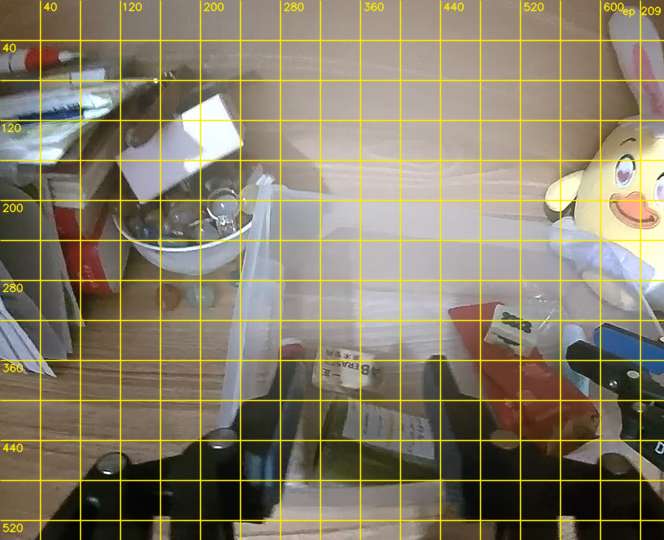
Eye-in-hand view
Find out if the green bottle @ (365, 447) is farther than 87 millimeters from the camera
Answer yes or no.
Yes
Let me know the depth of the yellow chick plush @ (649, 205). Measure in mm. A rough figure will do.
~222 millimeters
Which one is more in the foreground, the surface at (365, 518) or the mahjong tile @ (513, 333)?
The surface at (365, 518)
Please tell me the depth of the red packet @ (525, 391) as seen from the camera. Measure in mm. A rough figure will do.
~198 millimeters
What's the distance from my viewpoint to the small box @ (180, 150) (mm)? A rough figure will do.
~194 millimeters
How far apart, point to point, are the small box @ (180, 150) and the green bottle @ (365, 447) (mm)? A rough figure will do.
~179 millimeters
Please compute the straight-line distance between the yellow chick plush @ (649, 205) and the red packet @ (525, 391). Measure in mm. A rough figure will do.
~189 millimeters
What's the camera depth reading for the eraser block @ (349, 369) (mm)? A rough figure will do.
~205 millimeters
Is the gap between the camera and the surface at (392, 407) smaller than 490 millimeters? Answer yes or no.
Yes
